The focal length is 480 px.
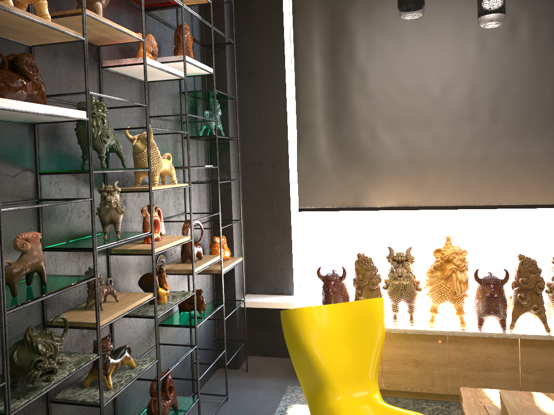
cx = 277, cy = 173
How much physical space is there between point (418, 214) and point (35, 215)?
314cm

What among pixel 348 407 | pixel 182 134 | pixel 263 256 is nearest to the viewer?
pixel 348 407

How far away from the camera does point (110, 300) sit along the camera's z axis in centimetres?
241

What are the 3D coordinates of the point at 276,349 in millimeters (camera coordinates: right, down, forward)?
(-2, 1579, 4264)

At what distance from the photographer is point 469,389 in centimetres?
291

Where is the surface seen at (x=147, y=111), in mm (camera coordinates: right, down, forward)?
(-677, -325, 2509)

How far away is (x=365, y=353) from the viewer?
2.80m

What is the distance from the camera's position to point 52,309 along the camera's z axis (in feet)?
7.08

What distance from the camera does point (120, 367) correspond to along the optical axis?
242 centimetres

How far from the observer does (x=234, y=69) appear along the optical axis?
4.19 meters

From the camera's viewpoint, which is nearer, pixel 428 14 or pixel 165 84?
pixel 165 84

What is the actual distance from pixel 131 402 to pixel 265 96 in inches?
102

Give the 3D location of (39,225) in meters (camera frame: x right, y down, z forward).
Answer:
(-1.03, 0.23, 2.09)

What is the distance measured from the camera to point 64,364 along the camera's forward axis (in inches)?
76.3

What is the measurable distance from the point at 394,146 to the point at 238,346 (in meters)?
2.13

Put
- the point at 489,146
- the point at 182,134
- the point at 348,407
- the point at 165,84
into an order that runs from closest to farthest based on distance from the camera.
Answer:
the point at 348,407, the point at 165,84, the point at 182,134, the point at 489,146

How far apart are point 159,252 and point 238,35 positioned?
7.82 feet

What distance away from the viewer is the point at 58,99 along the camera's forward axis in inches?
88.1

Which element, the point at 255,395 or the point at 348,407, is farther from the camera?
the point at 255,395

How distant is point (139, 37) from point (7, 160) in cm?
92

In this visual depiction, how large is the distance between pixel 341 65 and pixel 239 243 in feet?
5.80

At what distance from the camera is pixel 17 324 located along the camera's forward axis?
1953 mm

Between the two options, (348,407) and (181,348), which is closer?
(348,407)
